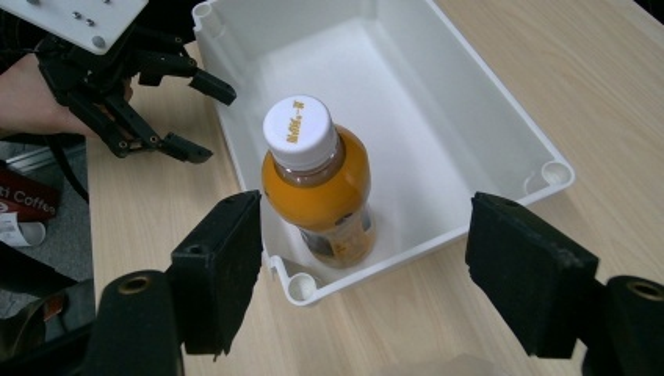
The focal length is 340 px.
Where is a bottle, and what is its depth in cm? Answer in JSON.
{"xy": [317, 176], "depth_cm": 15.8}
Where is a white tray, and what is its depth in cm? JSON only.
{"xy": [376, 55], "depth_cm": 36.9}
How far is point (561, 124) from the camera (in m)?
0.31
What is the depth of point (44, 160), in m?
1.23
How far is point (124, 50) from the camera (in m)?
0.27
